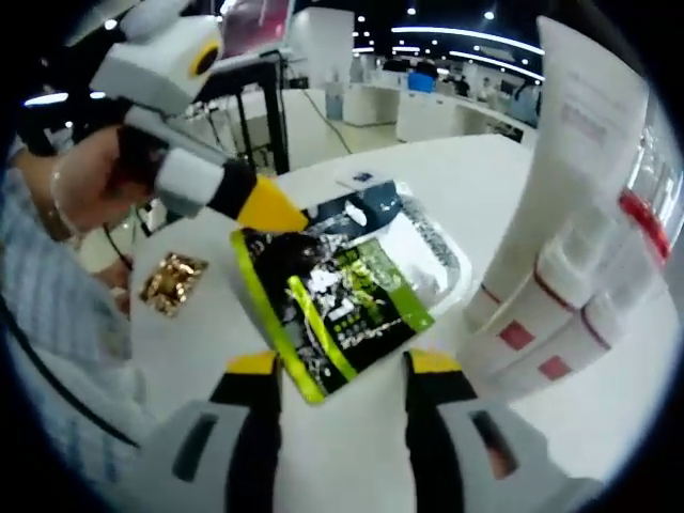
Input: What is the distance between the camera and the spot at pixel column 267, row 319 (centimeters)? Tell me briefly.
Output: Roughly 12.4 centimeters from the viewpoint.
Input: What's the camera's distance to the red-banded tubes @ column 524, row 321 (centimeters)? Tell me briefly.
Output: Around 6.9 centimeters.
Input: Next: the gold foil packet @ column 171, row 280 or the spot at pixel column 299, row 383, which is closer to the camera? Tell me briefly.
Output: The spot at pixel column 299, row 383, I think.
Input: What is the distance between the camera and the spot at pixel column 364, row 361 (centimeters)? Tell me briefly.
Output: Roughly 12.0 centimeters from the viewpoint.
Input: Is the camera more than 28 centimeters away from the spot at pixel column 441, row 315? Answer yes or no.
Output: no
Input: What's the distance from my viewpoint to the spot at pixel column 420, row 215 (centimeters)? Tell me briefly.
Output: It's 17.4 centimeters away.
Input: Depth to the spot at pixel column 432, row 263, please. Report lengths in centimeters. Tell me briefly.
Output: The spot at pixel column 432, row 263 sits about 15.4 centimeters away.
